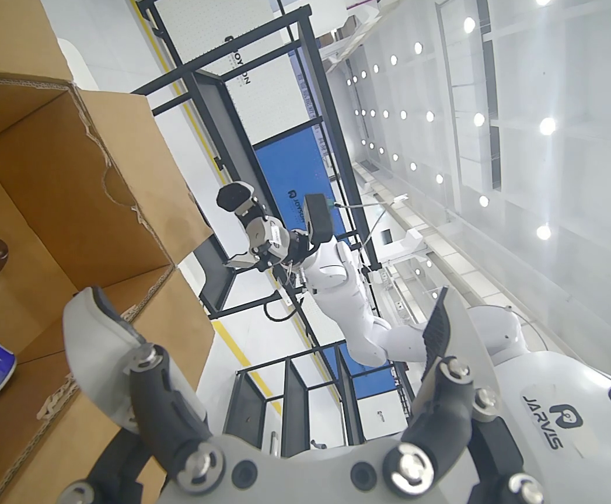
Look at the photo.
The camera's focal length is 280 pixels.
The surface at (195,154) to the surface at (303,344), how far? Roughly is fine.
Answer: 260 cm
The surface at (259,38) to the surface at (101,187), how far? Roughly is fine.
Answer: 61 cm
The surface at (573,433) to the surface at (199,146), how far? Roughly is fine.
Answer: 308 cm
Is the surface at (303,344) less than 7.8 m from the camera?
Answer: yes
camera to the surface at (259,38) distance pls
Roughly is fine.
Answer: 72 cm
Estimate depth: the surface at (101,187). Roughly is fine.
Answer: 34 cm
